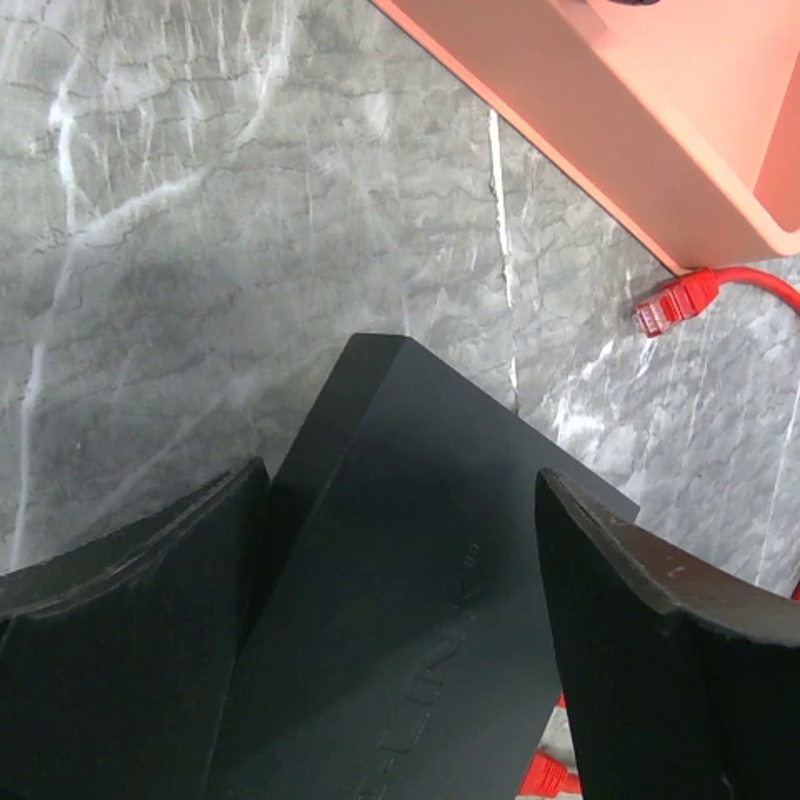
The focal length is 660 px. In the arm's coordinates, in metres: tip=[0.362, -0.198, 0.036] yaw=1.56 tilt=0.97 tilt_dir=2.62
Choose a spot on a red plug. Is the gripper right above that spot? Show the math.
Red plug: at (687, 295)
Where the gripper would land: (398, 481)
Offset right in the image: about 0.115 m
Offset up in the image: about 0.049 m
Image right, in the arm's axes = (cos(yaw), sin(yaw)) = (cos(1.56), sin(1.56)) = (0.011, 1.000)
Image up, in the arm's axes = (-sin(yaw), cos(yaw)) = (-1.000, 0.011)
Move = offset right * image right + offset up * image up = 0.115 * (0.011, 1.000) + 0.049 * (-1.000, 0.011) = (-0.048, 0.116) m
Goal = tip + move = (0.362, -0.198) + (-0.048, 0.116) = (0.314, -0.082) m
Length of the move = sqrt((-0.048)^2 + 0.116^2) = 0.126 m
Lined up (within 0.02 m)? 0.126 >= 0.02, so no
